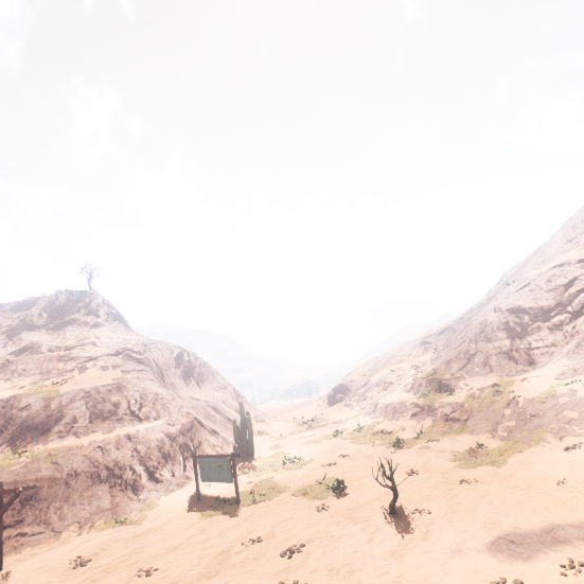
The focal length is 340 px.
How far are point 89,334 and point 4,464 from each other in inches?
926

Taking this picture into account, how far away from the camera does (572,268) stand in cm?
2451

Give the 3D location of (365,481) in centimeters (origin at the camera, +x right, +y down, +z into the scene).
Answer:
(334, 872, 1520)

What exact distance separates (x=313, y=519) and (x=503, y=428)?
11.4 metres

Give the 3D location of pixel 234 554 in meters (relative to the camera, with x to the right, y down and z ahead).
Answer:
(-1.83, 8.46, 10.64)

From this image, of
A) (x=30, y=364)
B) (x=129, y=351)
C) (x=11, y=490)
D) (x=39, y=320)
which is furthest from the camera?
(x=39, y=320)

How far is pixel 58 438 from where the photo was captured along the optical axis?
19.4 m

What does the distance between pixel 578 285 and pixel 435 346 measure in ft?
79.2

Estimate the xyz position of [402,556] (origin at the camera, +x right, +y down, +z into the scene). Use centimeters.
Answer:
(294, 711, 882)

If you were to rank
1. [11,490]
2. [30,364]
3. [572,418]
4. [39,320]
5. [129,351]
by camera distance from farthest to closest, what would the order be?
[39,320]
[129,351]
[30,364]
[572,418]
[11,490]

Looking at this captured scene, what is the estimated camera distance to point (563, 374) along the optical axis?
18.7m

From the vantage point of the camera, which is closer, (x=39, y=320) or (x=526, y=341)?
(x=526, y=341)

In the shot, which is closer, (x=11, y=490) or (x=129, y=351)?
(x=11, y=490)

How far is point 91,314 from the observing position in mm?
41577

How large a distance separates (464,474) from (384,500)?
3.86 meters

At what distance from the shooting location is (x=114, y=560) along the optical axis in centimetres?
1173

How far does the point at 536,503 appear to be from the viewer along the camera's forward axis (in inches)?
384

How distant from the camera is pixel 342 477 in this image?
53.7 ft

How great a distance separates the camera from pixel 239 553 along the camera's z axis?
10.7 m

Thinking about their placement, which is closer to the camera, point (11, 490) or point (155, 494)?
point (11, 490)

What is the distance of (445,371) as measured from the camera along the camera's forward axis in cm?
2919

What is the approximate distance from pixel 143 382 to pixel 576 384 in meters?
28.1

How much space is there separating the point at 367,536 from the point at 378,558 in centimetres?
128
